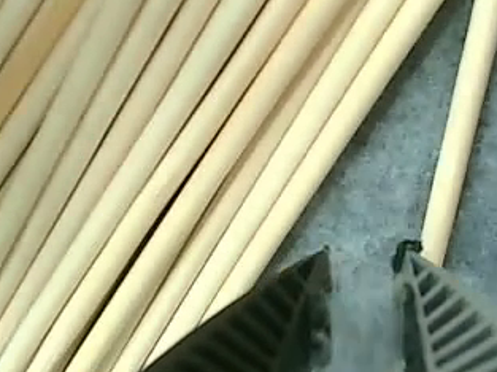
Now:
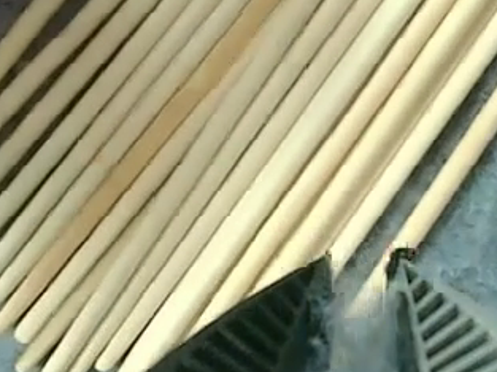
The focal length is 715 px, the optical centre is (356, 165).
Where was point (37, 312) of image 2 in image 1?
out of view
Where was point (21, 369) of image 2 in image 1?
out of view
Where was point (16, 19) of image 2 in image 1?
out of view
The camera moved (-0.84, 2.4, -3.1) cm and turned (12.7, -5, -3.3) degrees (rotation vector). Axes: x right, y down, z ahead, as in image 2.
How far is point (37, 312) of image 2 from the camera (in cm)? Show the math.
Match in image 1: out of view, so can't triangulate
Estimated depth ≈ 19.8 cm
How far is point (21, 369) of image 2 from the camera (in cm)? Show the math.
Match in image 1: out of view, so can't triangulate
Estimated depth ≈ 20.5 cm
